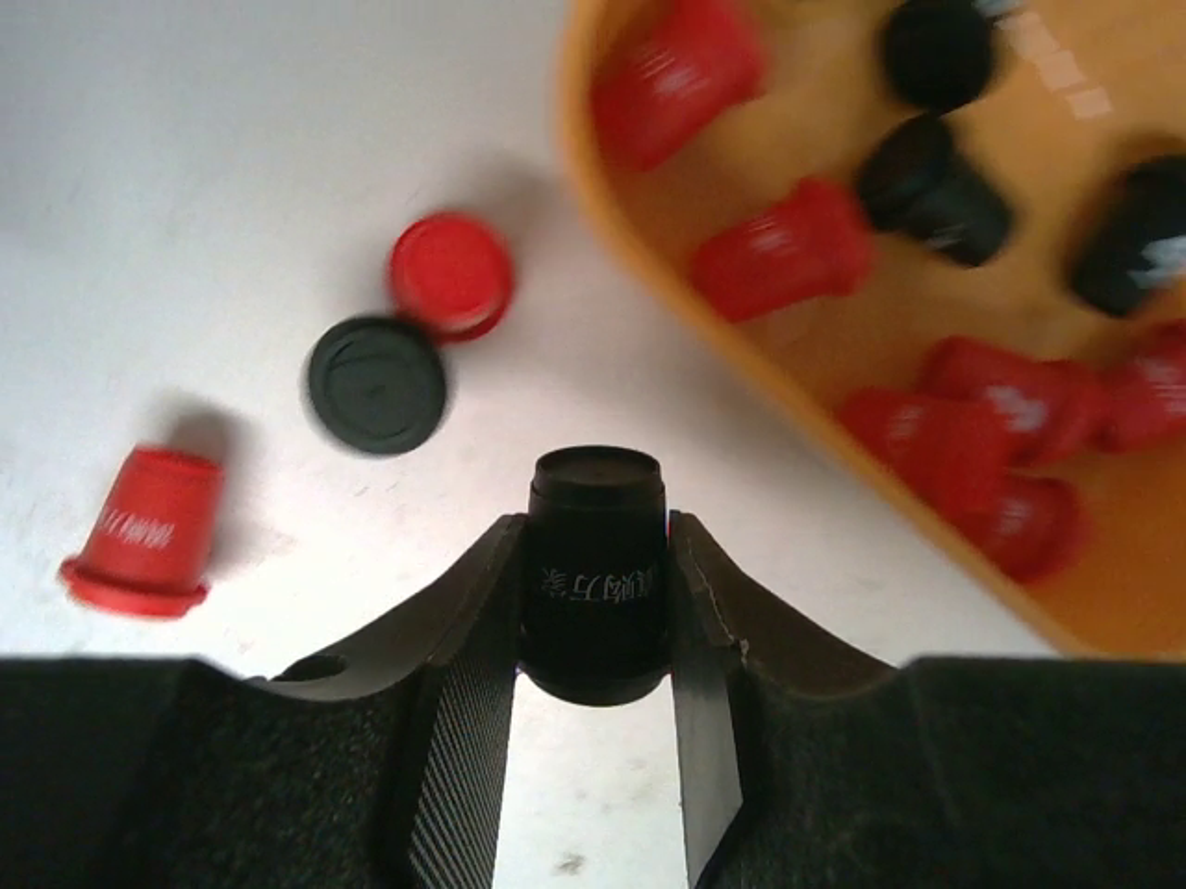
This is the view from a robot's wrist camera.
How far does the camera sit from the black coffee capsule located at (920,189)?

19.9 centimeters

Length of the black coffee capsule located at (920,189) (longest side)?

4.7 centimeters

